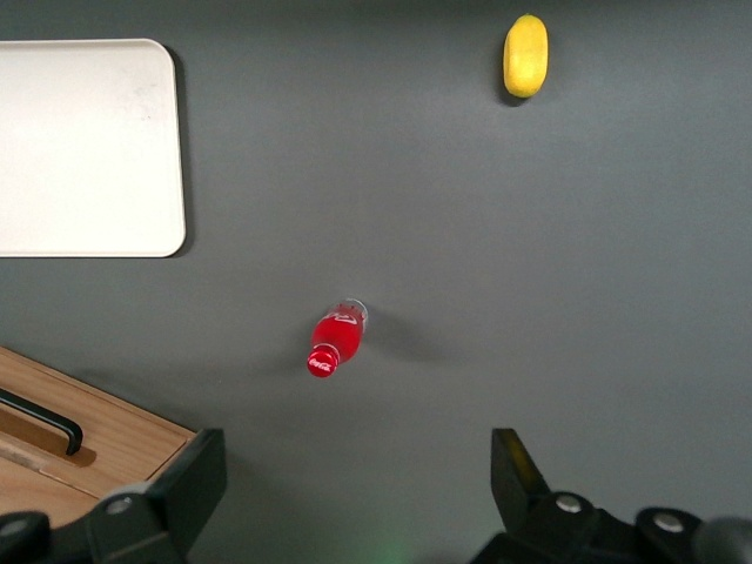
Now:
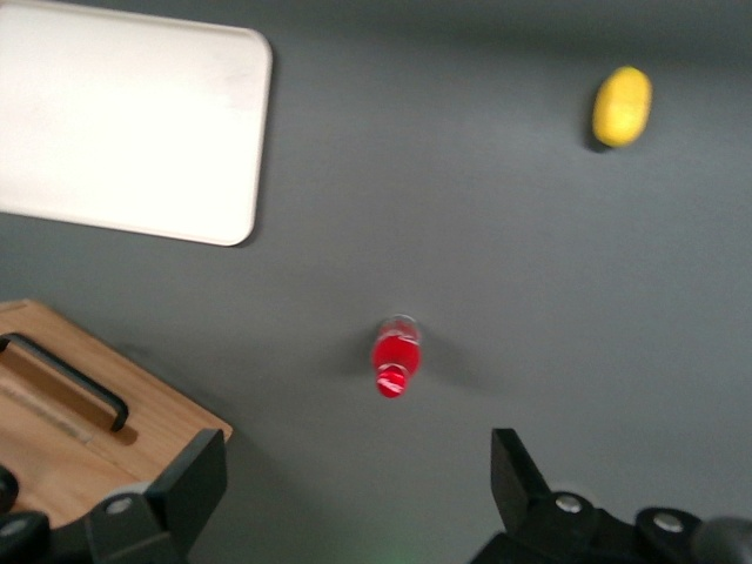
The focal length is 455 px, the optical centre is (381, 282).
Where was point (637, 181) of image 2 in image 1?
[556, 128]
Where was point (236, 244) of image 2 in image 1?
[173, 254]
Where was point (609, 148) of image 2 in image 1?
[522, 100]
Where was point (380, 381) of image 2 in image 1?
[312, 362]
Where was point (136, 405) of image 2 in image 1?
[95, 427]
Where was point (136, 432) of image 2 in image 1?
[95, 453]
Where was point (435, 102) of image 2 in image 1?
[343, 82]
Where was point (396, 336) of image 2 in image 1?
[332, 318]
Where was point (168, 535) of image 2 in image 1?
on the gripper
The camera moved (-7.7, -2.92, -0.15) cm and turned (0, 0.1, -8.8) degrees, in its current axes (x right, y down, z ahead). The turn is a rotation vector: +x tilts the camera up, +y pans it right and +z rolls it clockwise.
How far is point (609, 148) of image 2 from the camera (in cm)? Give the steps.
Same point in image 1: (522, 100)
Lens distortion: small
Without the rotation = (522, 100) rotated by (0, -0.1, 8.8) degrees = (547, 124)
Disparity in x = 547 − 609 = -62 px
Pixels from centre = 547 − 381 = 166 px
Depth = (focal length × move right − pixels from centre × move ahead) / disparity = (455 × (-7.7) − 166 × (-0.15)) / (-62) = (-3503.5 − (-24.9)) / (-62) = -3478.6 / (-62) = 56.1 cm
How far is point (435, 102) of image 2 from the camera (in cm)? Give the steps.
Same point in image 1: (343, 82)
Lens distortion: small
Without the rotation = (343, 82) rotated by (0, -0.1, 8.8) degrees = (373, 78)
Disparity in x = 373 − 435 = -62 px
Pixels from centre = 373 − 381 = -8 px
Depth = (focal length × move right − pixels from centre × move ahead) / disparity = (455 × (-7.7) − (-8) × (-0.15)) / (-62) = (-3503.5 − 1.2) / (-62) = -3504.7 / (-62) = 56.5 cm
